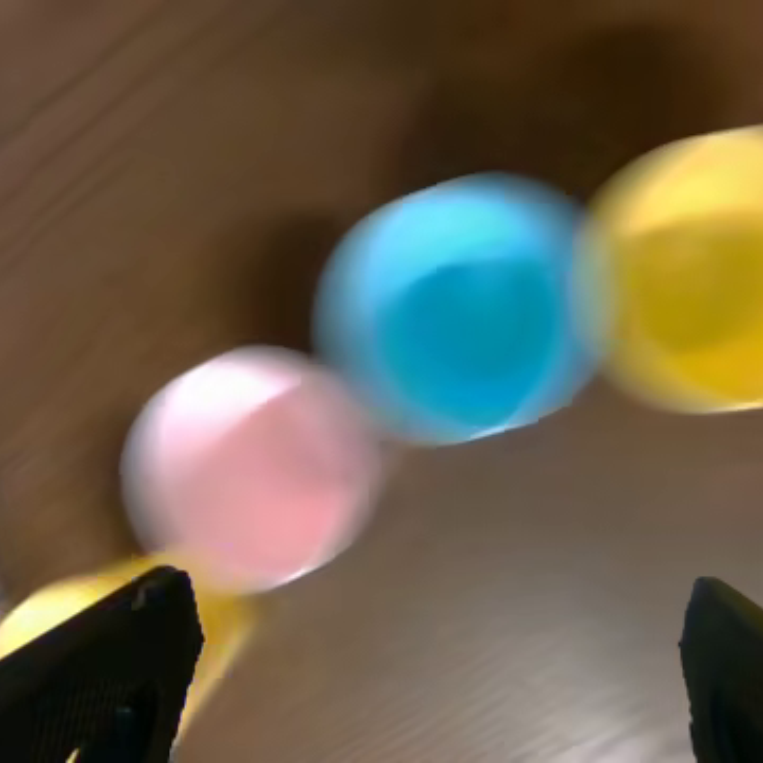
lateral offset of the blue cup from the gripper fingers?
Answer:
Right: 0.3 inches
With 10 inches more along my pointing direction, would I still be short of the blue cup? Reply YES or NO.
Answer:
NO
